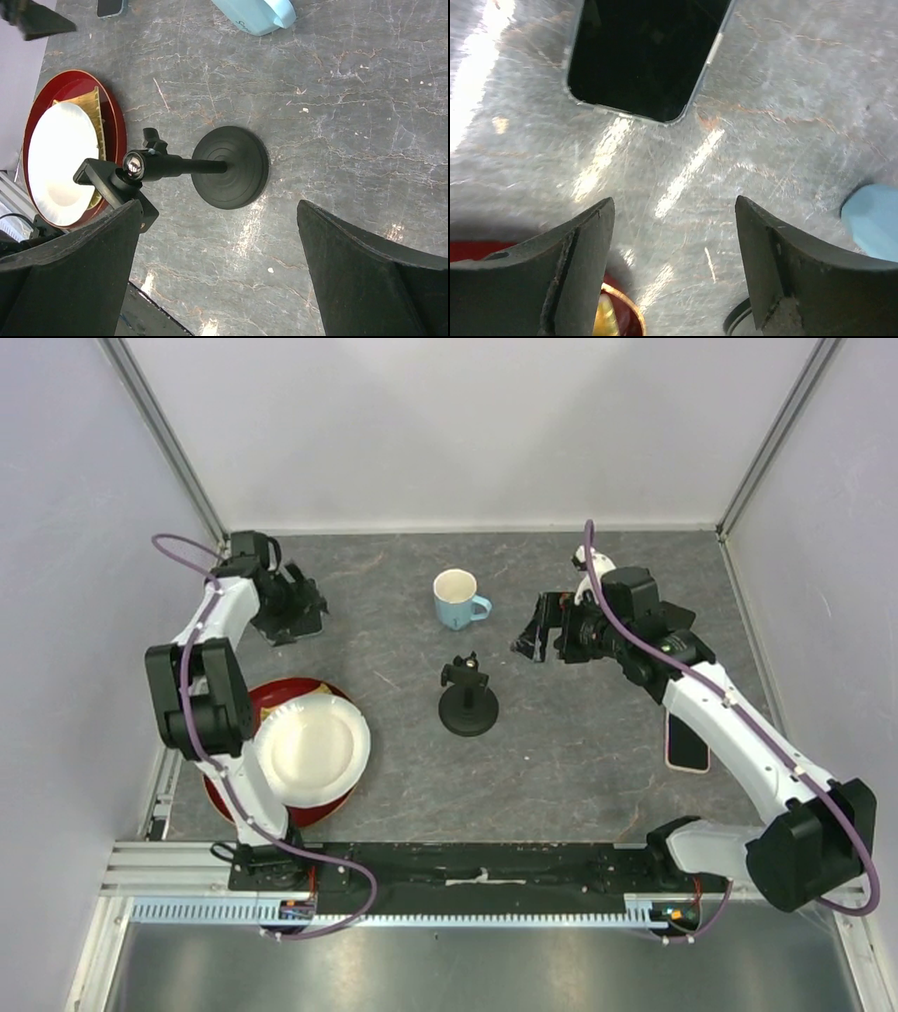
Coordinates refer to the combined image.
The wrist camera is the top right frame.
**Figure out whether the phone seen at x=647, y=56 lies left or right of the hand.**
Left.

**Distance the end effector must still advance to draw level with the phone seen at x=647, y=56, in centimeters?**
Estimated 5.8 centimeters.

